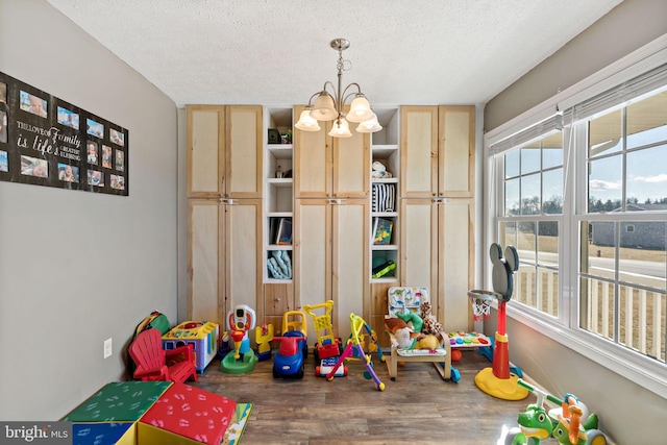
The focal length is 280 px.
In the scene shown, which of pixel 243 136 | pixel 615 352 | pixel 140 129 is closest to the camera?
pixel 615 352

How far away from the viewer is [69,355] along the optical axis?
163cm

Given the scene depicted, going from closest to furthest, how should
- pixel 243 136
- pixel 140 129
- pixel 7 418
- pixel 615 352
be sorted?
pixel 7 418, pixel 615 352, pixel 140 129, pixel 243 136

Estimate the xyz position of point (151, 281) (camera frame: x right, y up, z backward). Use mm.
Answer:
(-1548, -506, -2402)

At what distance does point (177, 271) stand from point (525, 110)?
340cm

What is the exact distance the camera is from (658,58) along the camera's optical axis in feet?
4.42

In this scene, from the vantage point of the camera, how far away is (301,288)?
2764 millimetres

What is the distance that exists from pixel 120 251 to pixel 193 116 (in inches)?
57.6

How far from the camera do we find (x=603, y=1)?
4.88 feet

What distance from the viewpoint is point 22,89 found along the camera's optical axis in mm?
1387

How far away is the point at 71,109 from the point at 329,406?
246 centimetres

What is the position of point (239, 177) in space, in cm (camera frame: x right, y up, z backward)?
(-92, 44, -276)

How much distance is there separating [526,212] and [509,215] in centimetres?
23

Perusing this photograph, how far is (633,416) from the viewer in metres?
1.45

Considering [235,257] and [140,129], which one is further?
[235,257]

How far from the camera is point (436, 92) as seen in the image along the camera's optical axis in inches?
99.4

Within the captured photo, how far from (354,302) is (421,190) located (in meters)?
1.29

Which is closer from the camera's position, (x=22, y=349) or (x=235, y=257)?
(x=22, y=349)

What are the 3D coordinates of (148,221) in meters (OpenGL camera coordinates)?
(-1.56, 0.01, -2.37)

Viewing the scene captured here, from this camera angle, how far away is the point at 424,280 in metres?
2.79

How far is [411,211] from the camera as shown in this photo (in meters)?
2.78

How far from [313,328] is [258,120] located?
212 cm
